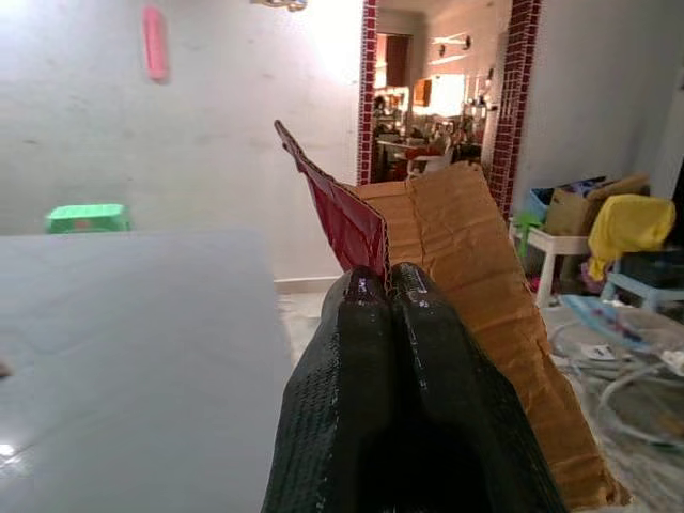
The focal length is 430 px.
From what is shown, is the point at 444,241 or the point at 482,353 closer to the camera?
the point at 482,353

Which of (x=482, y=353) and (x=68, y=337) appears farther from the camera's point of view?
(x=68, y=337)

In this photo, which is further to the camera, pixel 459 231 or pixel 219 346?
pixel 219 346

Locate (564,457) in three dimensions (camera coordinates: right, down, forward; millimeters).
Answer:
(51, 46, 97)

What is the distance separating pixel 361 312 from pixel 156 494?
268mm

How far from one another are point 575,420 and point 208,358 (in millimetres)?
371

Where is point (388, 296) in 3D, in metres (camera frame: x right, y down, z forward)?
(0.009, 0.009, 0.084)

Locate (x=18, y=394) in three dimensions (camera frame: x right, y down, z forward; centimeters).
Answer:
(-26.3, 11.8, 35.6)

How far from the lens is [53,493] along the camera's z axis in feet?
0.877

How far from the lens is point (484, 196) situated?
0.149 metres

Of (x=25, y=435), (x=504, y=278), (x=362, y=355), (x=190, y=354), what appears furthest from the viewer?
(x=190, y=354)

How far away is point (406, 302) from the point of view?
75 mm

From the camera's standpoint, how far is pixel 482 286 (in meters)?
0.130

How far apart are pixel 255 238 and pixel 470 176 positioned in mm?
741

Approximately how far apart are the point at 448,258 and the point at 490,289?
1.8cm

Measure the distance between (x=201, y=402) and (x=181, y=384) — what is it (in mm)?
35

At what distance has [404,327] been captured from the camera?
0.070 metres

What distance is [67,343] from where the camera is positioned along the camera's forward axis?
0.437 meters

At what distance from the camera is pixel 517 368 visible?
11.3 centimetres

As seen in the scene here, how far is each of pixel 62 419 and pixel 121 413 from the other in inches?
1.61

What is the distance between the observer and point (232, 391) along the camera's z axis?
370mm

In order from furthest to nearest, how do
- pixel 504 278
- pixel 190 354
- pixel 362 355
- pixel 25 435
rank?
pixel 190 354
pixel 25 435
pixel 504 278
pixel 362 355

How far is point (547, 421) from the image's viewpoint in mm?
104
